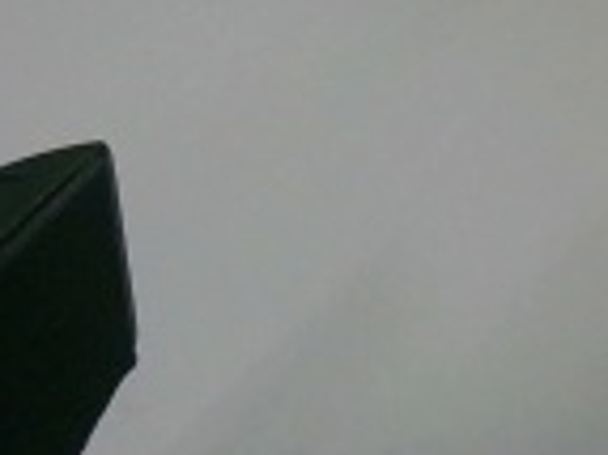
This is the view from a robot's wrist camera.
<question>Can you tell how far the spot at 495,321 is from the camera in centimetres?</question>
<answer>15</answer>
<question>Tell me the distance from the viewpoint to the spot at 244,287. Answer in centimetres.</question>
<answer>18</answer>
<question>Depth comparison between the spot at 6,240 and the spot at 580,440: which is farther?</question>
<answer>spot at 580,440</answer>
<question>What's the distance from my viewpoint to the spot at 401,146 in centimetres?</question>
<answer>19</answer>
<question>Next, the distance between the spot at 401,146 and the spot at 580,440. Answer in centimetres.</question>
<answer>8</answer>
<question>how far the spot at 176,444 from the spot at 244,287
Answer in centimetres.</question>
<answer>3</answer>
